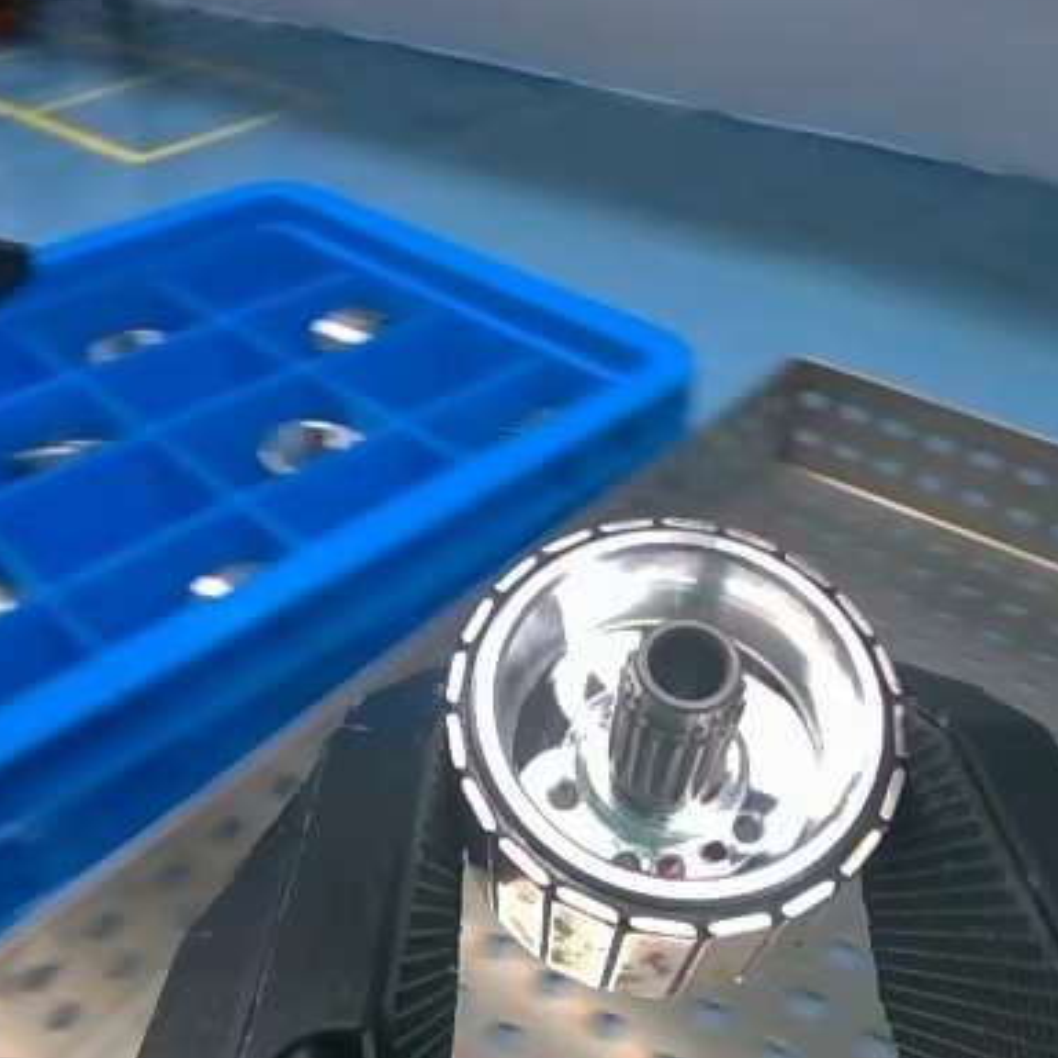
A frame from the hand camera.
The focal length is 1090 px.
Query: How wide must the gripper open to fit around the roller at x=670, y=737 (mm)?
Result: roughly 38 millimetres
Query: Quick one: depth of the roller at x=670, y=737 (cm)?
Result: roughly 7.8 centimetres
